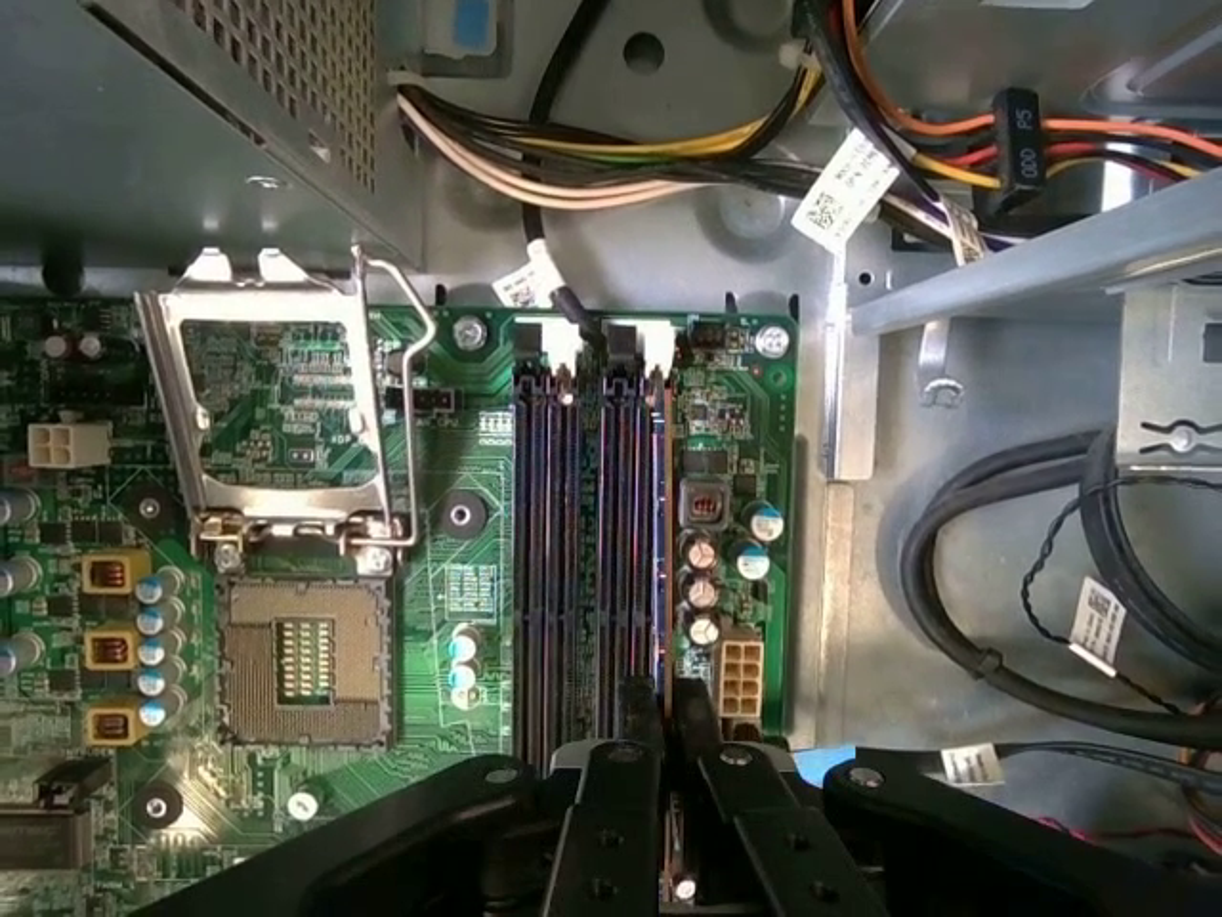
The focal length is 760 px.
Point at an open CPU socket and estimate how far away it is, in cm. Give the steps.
Location: (304, 652)
Opposite edges: (222, 662), (390, 662)
Apparent size = 390 − 222 = 168 px
Real size ≈ 4.0 cm
Distance = focal length × real size / apparent size = 760 × 4.0 / 168 = 18.1 cm
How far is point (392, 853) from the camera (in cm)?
8.5
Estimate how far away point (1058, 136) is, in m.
0.162
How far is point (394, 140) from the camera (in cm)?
15.9
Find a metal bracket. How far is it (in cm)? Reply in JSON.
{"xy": [841, 400], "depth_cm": 18.7}
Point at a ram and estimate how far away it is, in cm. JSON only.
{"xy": [667, 631], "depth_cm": 17.3}
